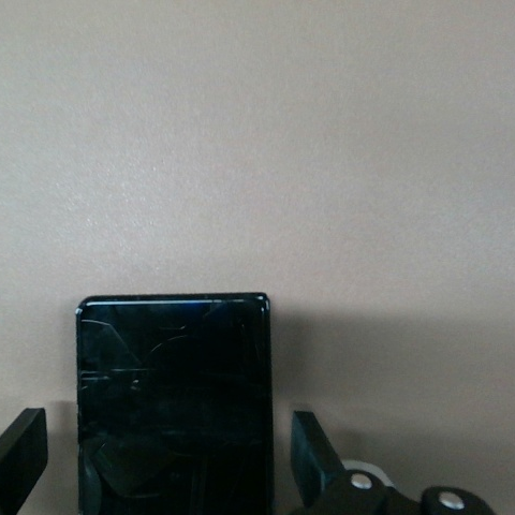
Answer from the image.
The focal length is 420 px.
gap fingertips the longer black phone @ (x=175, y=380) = 4 centimeters.
